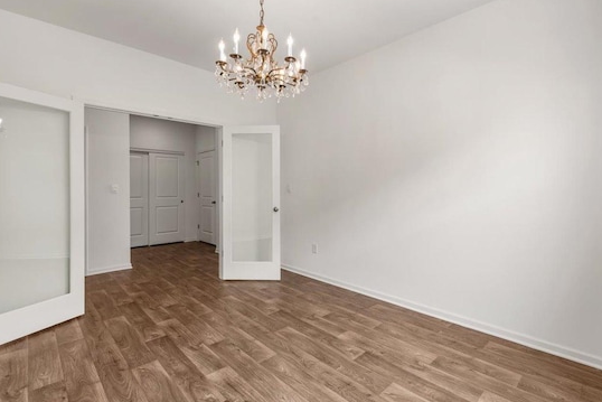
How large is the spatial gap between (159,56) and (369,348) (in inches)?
153

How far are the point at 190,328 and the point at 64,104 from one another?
2.40 meters

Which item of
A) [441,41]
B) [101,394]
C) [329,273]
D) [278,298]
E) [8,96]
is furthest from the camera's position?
[329,273]

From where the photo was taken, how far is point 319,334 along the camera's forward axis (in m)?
2.56

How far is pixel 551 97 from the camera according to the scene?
2.28 metres

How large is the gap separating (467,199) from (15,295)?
13.5 ft

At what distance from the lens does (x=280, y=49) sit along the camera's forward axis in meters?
3.40

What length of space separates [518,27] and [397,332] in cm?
276

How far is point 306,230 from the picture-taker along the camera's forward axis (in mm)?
4267

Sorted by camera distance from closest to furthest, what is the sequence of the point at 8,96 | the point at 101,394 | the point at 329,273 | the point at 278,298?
the point at 101,394 < the point at 8,96 < the point at 278,298 < the point at 329,273

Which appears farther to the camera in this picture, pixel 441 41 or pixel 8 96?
pixel 441 41

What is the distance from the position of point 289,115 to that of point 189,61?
157 centimetres

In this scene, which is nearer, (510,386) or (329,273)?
(510,386)

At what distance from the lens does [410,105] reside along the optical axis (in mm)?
3091

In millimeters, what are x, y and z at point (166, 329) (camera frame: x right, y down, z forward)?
(-1195, 1131, 2572)

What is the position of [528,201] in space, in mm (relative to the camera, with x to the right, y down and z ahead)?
(1839, -5, 2419)

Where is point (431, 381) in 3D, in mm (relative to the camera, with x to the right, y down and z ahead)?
(850, 1178, 1974)

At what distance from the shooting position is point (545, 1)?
2281mm

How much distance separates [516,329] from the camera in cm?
251

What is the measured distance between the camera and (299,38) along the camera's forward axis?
3.13 metres

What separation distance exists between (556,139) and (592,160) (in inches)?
10.3

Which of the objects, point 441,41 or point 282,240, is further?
point 282,240

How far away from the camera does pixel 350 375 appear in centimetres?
201
